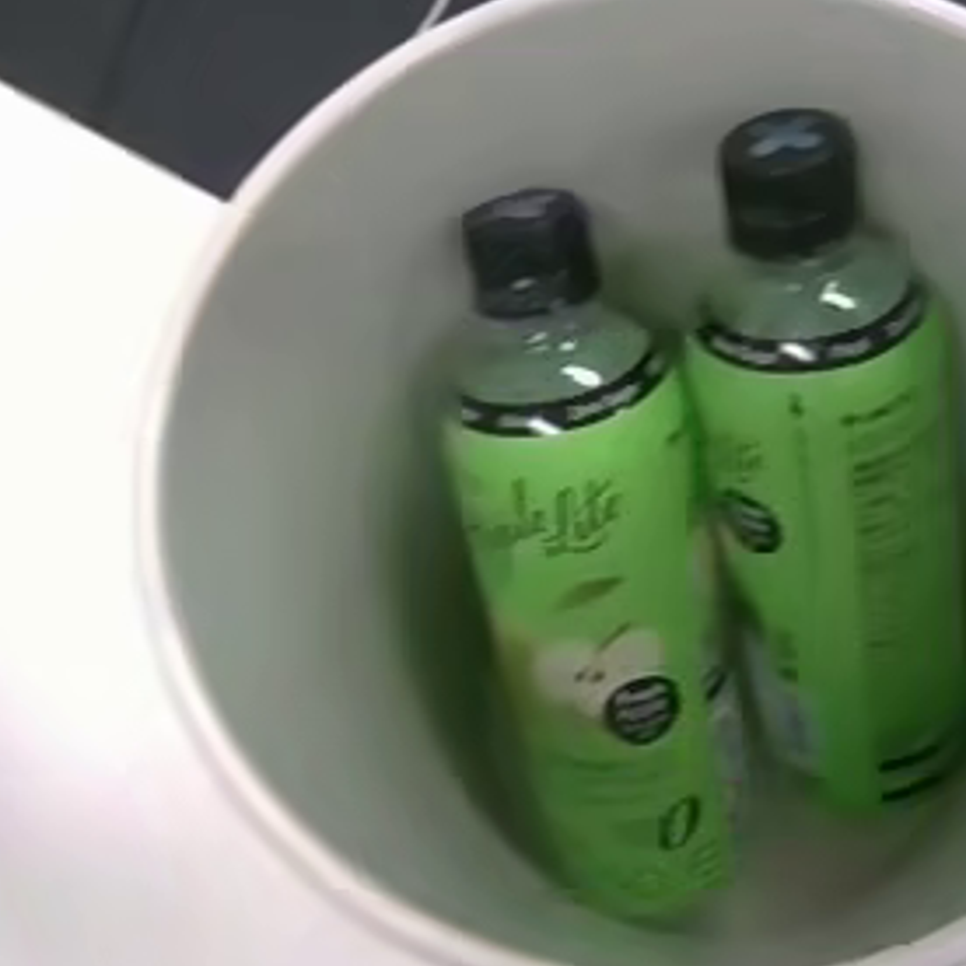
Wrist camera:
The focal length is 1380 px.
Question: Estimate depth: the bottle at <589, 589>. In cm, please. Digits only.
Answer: 34.0

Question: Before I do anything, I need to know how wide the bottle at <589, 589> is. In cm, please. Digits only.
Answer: 6.2

